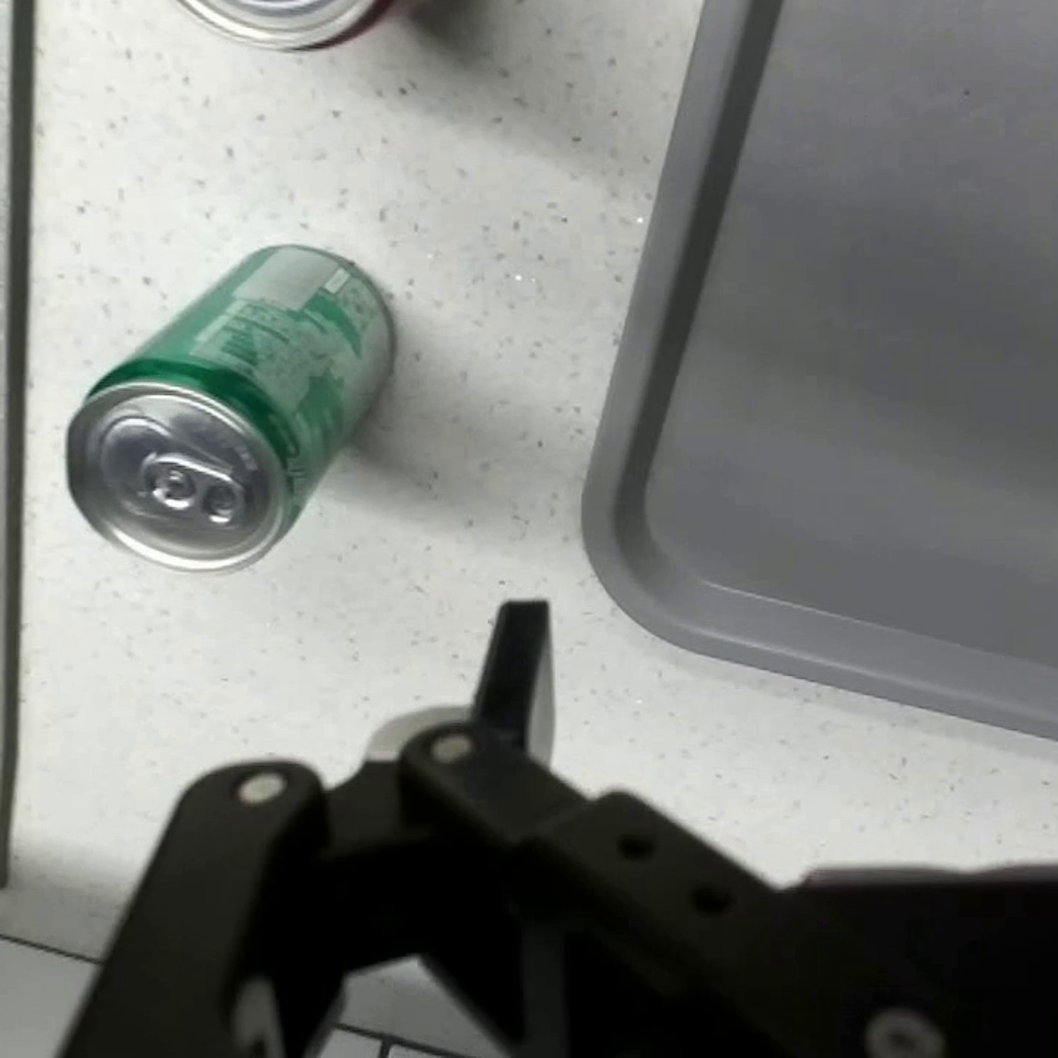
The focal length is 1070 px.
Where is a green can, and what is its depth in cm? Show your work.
Pixel: (213, 423)
Opposite edges: (144, 344), (328, 465)
Apparent size = √((328 − 144)² + (465 − 344)²) = 220 px
True size ≈ 5.2 cm
Depth = focal length × true size / apparent size = 1070 × 5.2 / 220 = 25.3 cm
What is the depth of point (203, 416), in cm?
25.1
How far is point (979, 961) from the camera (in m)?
0.084
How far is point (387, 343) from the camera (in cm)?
33.5
